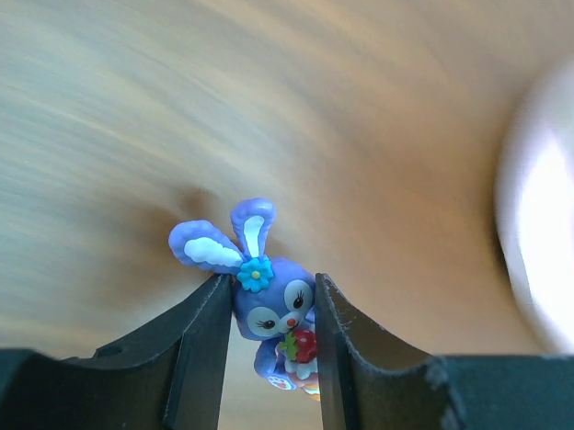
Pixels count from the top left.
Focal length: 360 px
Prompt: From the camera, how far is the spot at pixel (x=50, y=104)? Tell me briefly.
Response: Around 5.7 inches.

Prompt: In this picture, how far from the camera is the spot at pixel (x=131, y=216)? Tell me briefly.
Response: 6.5 inches or so.

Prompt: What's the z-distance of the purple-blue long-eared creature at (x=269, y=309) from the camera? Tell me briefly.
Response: Close to 5.2 inches.

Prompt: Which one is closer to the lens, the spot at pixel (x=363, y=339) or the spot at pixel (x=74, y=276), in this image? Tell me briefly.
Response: Should be the spot at pixel (x=363, y=339).

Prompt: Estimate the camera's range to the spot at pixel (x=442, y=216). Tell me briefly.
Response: Close to 9.4 inches.

